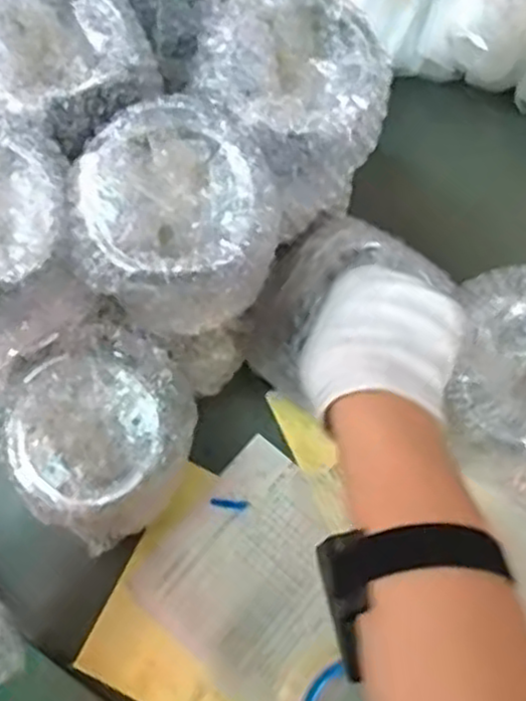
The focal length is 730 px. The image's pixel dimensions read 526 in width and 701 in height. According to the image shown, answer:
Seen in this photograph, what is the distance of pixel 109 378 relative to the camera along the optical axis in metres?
0.469

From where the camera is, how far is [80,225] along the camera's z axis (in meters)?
0.395

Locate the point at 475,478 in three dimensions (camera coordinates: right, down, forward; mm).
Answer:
(154, 93, 540)

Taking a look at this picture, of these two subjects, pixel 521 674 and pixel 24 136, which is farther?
pixel 24 136

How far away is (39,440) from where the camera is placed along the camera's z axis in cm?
45.9

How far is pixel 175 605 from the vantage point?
529mm

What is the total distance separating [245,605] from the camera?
53.0 cm

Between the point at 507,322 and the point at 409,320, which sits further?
the point at 507,322

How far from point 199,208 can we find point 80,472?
0.598 feet

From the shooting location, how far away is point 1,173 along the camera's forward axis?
15.46 inches

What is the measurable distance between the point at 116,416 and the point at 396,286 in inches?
7.59

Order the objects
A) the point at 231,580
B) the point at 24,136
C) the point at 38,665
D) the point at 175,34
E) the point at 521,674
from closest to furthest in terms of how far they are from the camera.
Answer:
the point at 521,674, the point at 24,136, the point at 175,34, the point at 231,580, the point at 38,665

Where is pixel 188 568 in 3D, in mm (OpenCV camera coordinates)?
(-54, 158, 537)

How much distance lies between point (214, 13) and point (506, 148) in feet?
1.142

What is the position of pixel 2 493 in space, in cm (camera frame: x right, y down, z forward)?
(-19.4, 10.6, 54.6)

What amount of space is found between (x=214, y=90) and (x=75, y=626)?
0.372 m

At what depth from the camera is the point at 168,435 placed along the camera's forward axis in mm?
464

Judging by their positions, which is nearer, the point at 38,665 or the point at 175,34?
the point at 175,34

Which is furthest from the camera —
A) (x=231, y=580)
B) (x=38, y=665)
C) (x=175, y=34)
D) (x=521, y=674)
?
(x=38, y=665)

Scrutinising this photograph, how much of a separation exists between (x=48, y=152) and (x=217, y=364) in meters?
0.195

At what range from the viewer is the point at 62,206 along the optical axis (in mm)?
394

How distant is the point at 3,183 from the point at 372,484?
25.0 centimetres

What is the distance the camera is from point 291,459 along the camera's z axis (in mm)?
566
